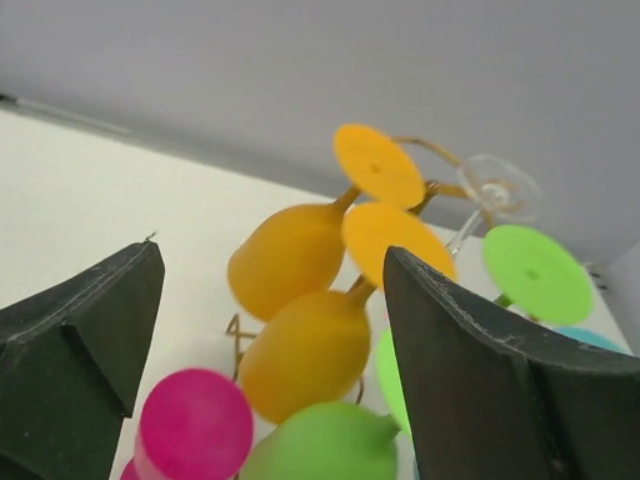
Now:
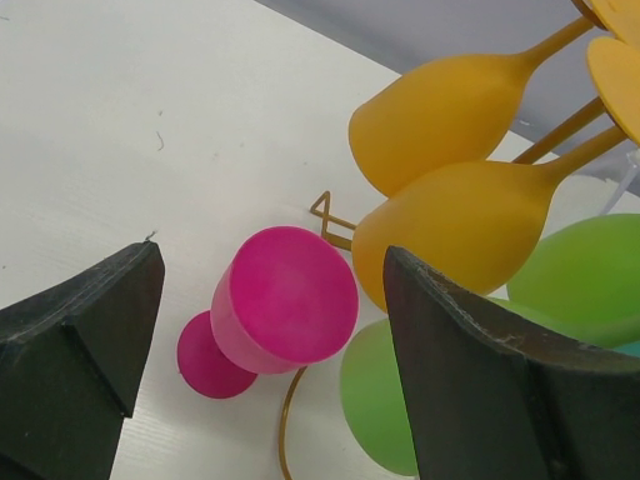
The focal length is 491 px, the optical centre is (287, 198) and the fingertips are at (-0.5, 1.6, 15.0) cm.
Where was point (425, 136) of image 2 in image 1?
[281, 274]
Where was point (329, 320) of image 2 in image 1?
[237, 438]
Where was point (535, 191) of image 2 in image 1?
[351, 313]
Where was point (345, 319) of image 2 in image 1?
[245, 438]
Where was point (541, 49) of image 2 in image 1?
[342, 201]
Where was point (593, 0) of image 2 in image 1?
[353, 176]
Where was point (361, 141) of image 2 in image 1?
[238, 281]
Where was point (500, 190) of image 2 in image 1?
[329, 315]
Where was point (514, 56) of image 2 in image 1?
[328, 206]
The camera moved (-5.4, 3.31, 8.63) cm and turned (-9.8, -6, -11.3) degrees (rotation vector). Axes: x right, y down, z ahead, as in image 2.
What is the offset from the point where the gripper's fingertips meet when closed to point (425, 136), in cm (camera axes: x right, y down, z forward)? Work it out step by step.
Same point in image 1: (281, 274)
Lens distortion: small
With the camera's turn undone = (281, 274) rotated by (9.8, 6, 11.3) degrees = (326, 192)
Shift in x = 326 - 425 = -99 px
Pixels from centre = 326 - 287 = 39 px
Depth = (focal length * move right - pixels from centre * move ahead) / shift = (491 * (-5.4) - 39 * 8.63) / (-99) = (-2651.4 - 336.57) / (-99) = -2987.97 / (-99) = 30.2 cm
Right of the camera = (x - centre x) * depth / focal length = (425 - 287) * 30.2 / 491 = 8.5 cm
Down from the camera = (y - centre y) * depth / focal length = (136 - 198) * 30.2 / 491 = -3.8 cm
From the fingertips = (right, down, depth) - fingertips = (8.5, -3.8, 30.2) - (-0.5, 1.6, 15.0) = (9.0, -5.4, 15.2) cm
If I closed now, would that point be between the fingertips? no
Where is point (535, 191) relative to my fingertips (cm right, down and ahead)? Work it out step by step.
Same point in image 1: (351, 313)
Lens distortion: small
With the camera's turn undone = (351, 313) rotated by (9.8, 6, 11.3) degrees = (386, 244)
Shift in x = 386 - 535 = -149 px
Pixels from centre = 386 - 287 = 99 px
Depth = (focal length * move right - pixels from centre * move ahead) / shift = (491 * (-5.4) - 99 * 8.63) / (-149) = (-2651.4 - 854.37) / (-149) = -3505.77 / (-149) = 23.5 cm
Right of the camera = (x - centre x) * depth / focal length = (535 - 287) * 23.5 / 491 = 11.9 cm
Down from the camera = (y - centre y) * depth / focal length = (191 - 198) * 23.5 / 491 = -0.3 cm
From the fingertips = (right, down, depth) - fingertips = (11.9, -0.3, 23.5) - (-0.5, 1.6, 15.0) = (12.4, -1.9, 8.5) cm
If I closed now, would that point be between the fingertips? no
